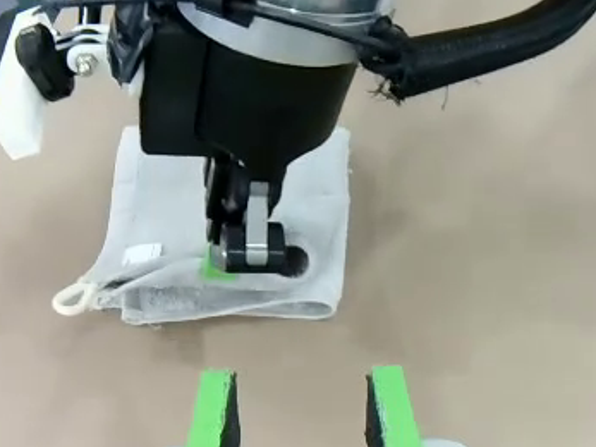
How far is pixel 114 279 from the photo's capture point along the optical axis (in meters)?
0.43

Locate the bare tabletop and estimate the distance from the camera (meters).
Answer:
[510, 263], 0.431 meters

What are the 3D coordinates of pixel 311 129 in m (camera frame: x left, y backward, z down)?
(-0.006, -0.254, -0.038)

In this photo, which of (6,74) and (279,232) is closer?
(6,74)

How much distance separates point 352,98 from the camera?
1.740 feet

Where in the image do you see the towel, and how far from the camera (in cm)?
(306, 229), 45.4 cm

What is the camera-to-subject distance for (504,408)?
0.37 meters

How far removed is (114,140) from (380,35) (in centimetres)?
35.9

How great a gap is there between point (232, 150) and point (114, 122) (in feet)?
1.03

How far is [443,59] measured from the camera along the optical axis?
0.21 meters

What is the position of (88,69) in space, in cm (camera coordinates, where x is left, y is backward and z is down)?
(8.3, -23.3, -6.1)

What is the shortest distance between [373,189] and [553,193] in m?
0.14

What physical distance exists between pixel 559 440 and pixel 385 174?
0.778 feet

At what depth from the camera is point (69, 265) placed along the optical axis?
0.45 m

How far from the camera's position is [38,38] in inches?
8.95

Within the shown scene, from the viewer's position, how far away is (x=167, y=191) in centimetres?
48.0

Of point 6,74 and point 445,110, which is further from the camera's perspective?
point 445,110

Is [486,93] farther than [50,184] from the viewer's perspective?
Yes

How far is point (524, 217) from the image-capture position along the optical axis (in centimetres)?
45.4
